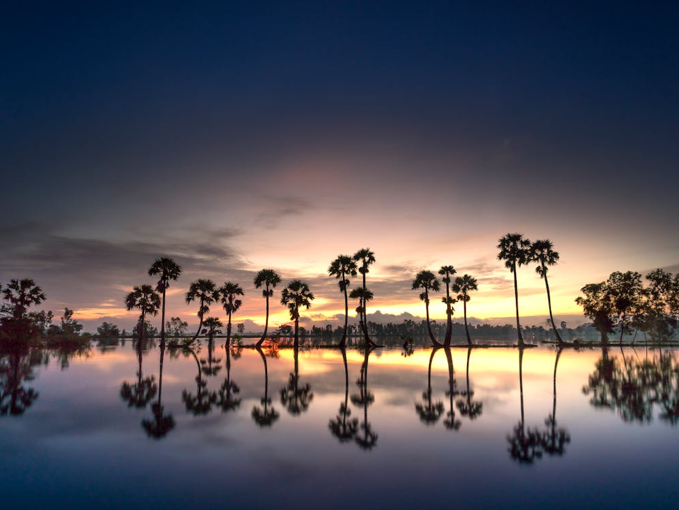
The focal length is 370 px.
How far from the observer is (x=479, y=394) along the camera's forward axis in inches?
647

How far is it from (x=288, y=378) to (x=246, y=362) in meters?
13.5

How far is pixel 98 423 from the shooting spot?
36.7 feet

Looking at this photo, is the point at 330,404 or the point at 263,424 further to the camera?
the point at 330,404

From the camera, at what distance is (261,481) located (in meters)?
6.99

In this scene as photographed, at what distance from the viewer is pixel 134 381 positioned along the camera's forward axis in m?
20.2

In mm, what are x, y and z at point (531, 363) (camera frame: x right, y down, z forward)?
(16417, 9363, 31635)

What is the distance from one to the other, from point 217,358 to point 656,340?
89950 mm

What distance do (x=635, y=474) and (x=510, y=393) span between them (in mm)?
9505

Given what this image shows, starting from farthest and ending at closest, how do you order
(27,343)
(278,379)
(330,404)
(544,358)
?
1. (27,343)
2. (544,358)
3. (278,379)
4. (330,404)

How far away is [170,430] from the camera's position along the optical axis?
1044cm

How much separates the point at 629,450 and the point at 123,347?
6829 centimetres

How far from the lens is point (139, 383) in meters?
19.4

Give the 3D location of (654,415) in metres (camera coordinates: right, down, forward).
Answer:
(10.58, 5.40, 12.45)

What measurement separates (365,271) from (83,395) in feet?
153

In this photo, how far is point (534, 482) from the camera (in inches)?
277

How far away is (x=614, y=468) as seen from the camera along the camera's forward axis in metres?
7.87

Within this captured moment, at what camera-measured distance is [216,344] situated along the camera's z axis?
258 ft

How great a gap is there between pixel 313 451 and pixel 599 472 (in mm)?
6074

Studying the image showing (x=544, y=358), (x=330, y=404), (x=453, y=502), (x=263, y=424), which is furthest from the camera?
(x=544, y=358)

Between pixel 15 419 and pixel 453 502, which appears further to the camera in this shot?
pixel 15 419

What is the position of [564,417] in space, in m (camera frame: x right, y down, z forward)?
(7.37, 5.36, 12.11)

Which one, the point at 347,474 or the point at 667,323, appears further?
the point at 667,323
